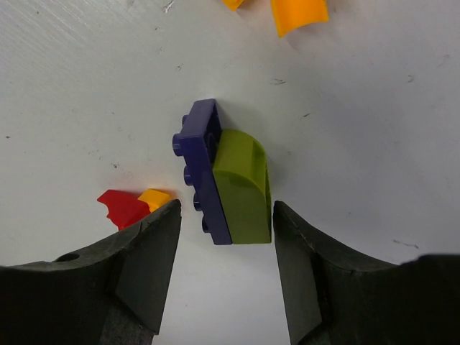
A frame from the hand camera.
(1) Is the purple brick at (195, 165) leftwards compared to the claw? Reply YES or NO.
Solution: YES
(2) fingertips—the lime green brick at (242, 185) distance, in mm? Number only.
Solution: 38
